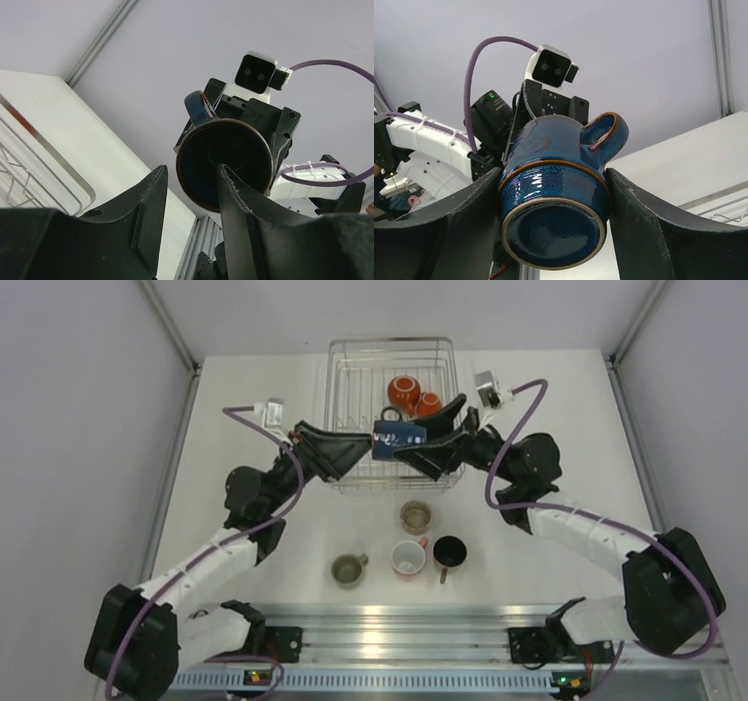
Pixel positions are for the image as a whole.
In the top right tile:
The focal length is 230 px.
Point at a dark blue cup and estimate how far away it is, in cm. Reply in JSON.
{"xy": [549, 186], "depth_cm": 10.2}
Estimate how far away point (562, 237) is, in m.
0.109
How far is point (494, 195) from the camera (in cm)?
11.8
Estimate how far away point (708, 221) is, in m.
0.069
